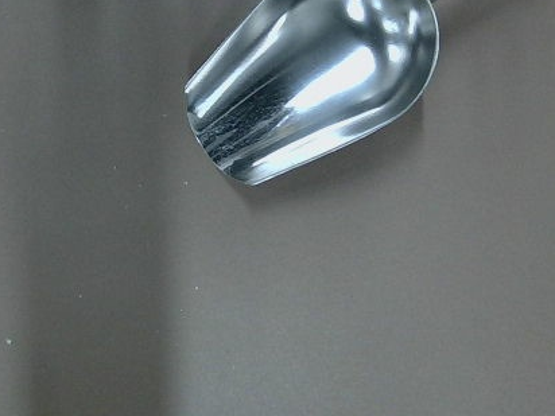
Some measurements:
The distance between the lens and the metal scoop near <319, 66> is 34.3 cm.
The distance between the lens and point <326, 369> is 37.6 cm.
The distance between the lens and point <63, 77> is 36.7 cm.
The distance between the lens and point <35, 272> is 37.1 cm.
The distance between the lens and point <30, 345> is 37.2 cm.
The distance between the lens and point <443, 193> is 37.4 cm.
